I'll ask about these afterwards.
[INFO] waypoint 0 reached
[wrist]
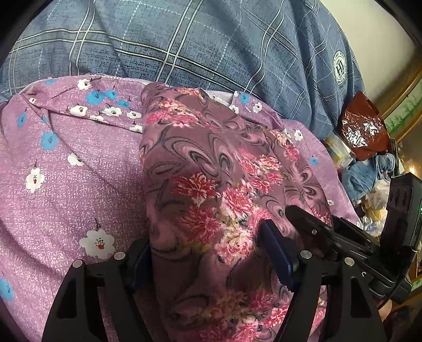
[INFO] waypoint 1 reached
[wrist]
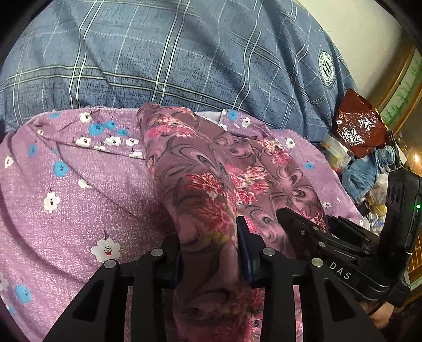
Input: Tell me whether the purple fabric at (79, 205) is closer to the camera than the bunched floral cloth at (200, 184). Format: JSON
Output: {"result": false}
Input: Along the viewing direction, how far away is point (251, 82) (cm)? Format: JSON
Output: {"result_cm": 32.8}
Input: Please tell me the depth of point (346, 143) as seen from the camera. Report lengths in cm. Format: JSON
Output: {"result_cm": 52.5}
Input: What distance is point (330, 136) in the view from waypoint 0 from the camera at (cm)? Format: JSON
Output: {"result_cm": 58.1}
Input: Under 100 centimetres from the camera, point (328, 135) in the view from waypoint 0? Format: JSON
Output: {"result": true}
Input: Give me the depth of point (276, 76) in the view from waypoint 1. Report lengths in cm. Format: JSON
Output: {"result_cm": 34.3}
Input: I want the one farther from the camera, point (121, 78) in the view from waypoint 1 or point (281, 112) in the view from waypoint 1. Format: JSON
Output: {"result": "point (281, 112) in the view from waypoint 1"}
